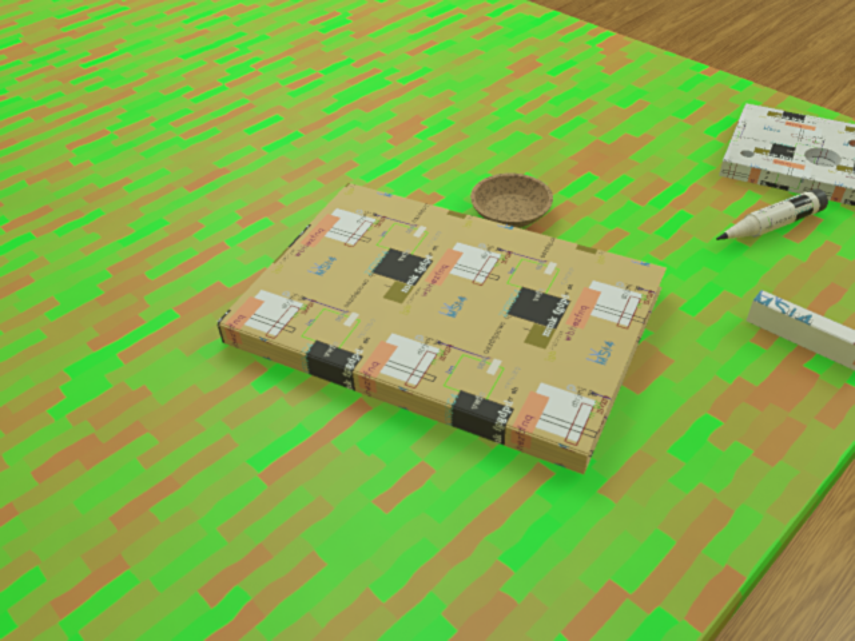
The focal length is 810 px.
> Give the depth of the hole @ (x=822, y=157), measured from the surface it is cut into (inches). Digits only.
0.4
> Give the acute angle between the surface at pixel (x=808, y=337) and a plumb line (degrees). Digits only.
0
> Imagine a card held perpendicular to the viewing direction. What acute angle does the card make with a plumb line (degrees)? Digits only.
44
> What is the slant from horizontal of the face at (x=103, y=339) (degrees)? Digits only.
0
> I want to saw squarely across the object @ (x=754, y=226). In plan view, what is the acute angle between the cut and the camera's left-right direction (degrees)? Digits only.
65
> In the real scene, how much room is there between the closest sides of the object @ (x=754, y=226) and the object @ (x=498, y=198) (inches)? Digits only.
4.6
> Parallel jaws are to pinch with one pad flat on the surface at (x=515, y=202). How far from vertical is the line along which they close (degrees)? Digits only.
0
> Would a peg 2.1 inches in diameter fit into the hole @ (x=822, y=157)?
No
